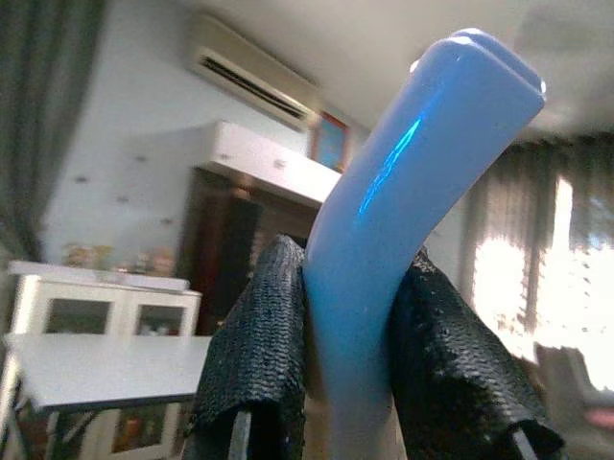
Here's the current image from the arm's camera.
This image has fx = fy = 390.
| depth at pixel (436,216) | 0.076 m |
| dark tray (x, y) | Not visible |
| real distance the blue grip at pixel (392,192) to pixel (403,351) | 0.029 m |
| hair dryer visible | NO |
| pixel (315,328) observed depth | 0.077 m |
